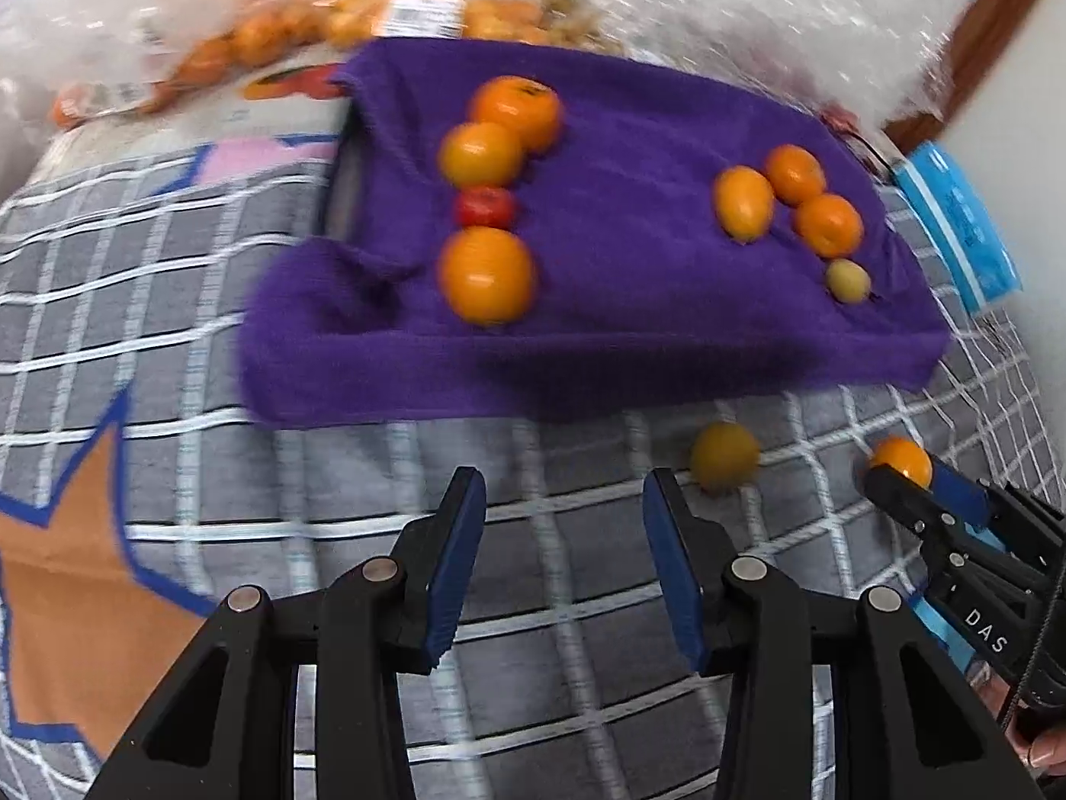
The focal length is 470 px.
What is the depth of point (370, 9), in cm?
23.7
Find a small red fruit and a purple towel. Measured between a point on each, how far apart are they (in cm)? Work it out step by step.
Small red fruit: at (478, 204), depth ≈ 18.1 cm
Purple towel: at (651, 308), depth ≈ 19.9 cm
Offset across the image ≈ 8.3 cm
Depth offset = 19.9 - 18.1 = 1.8 cm
Distance = sqrt(offset across the image^2 + depth offset^2) = sqrt(8.3^2 + 1.8^2) = 8.5 cm
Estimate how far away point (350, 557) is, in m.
0.127
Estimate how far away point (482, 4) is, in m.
0.247
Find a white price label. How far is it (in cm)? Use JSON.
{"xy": [410, 15], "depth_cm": 23.8}
